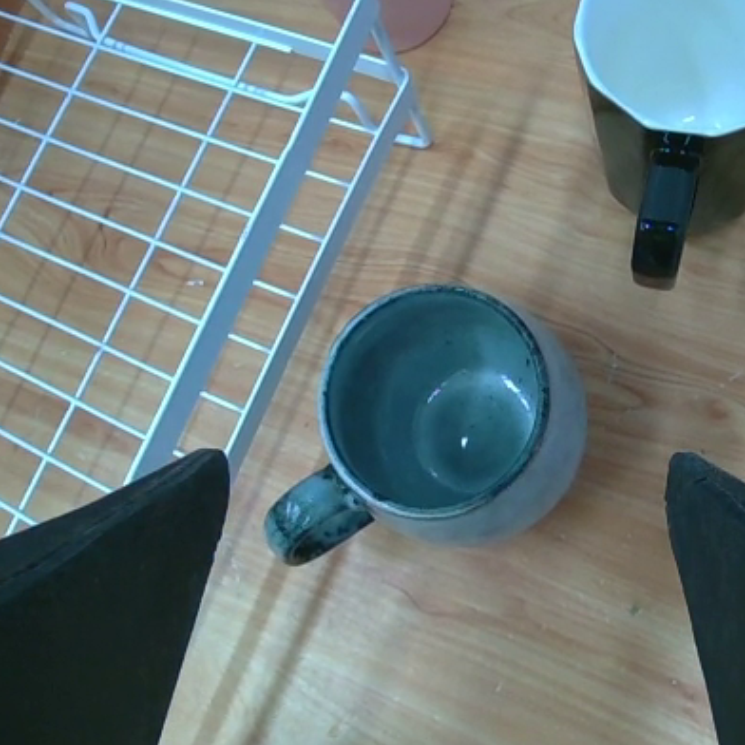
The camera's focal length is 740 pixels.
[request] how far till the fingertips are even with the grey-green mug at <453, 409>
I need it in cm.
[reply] 11.9
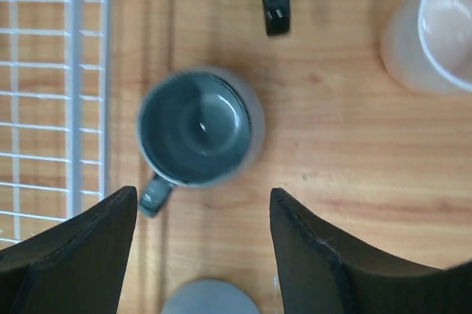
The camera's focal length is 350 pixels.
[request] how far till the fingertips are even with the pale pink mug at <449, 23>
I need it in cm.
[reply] 18.3
